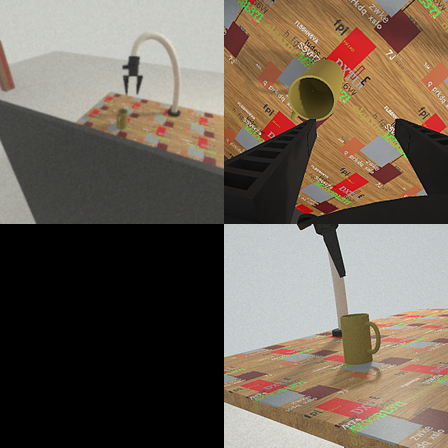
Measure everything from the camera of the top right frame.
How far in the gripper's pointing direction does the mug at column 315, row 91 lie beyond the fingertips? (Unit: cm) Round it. 20
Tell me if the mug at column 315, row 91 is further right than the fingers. No
